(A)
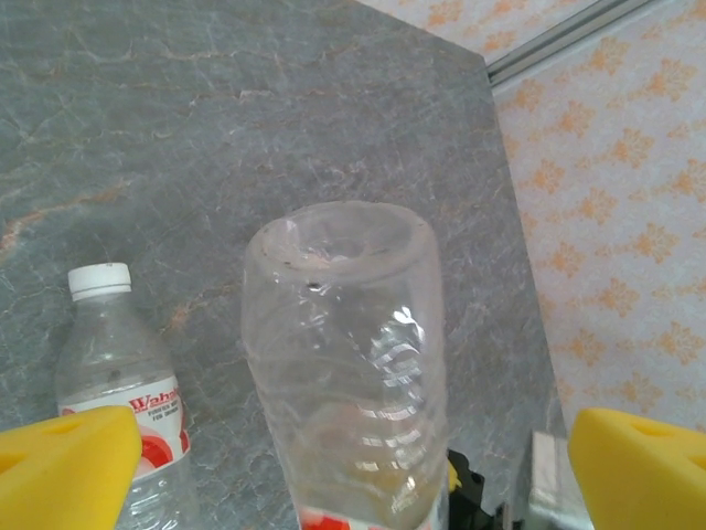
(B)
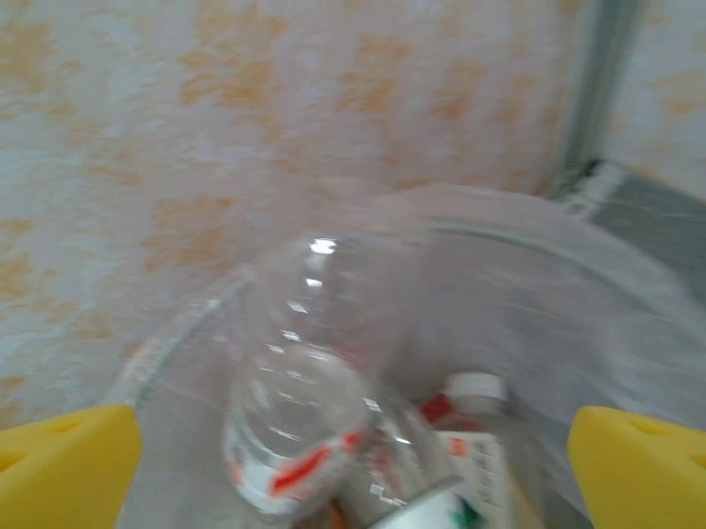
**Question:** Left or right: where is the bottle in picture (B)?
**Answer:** right

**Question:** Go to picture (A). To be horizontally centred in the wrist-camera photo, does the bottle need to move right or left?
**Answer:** right

